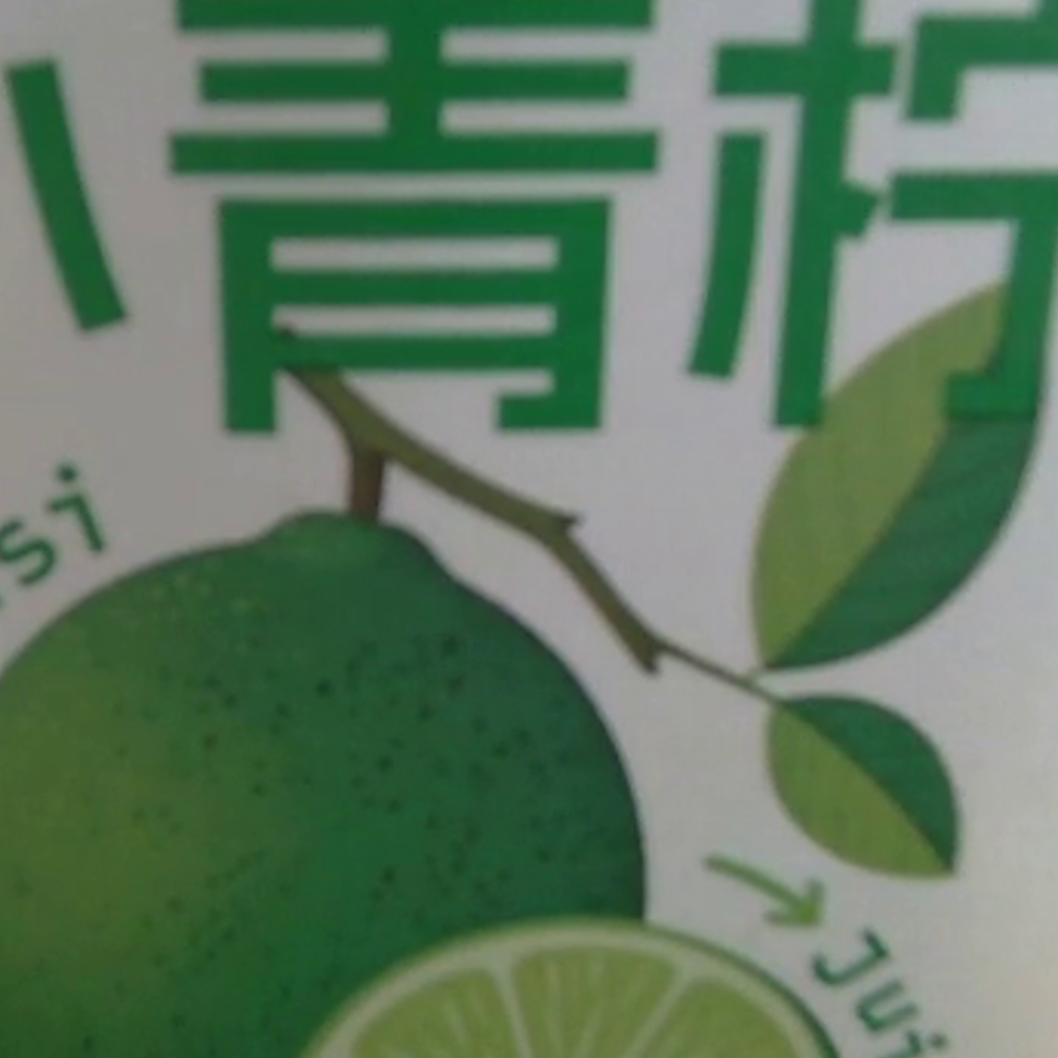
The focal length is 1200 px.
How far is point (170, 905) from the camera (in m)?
0.053
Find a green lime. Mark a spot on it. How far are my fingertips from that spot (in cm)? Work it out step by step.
Where the fingertips would meet: at (370, 857), depth ≈ 9.4 cm
Green lime: at (315, 767), depth ≈ 5.1 cm
Forward = object depth − fingertip depth = 5.1 − 9.4 = -4.3 cm
Right of the fingertips ≈ -0.3 cm
Down from the fingertips ≈ -2.0 cm
Distance = √(forward² + right² + down²) = √((-4.3)² + (-0.3)² + (-2.0)²) = 4.8 cm
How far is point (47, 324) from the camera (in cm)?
4.7
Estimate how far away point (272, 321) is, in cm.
4.7
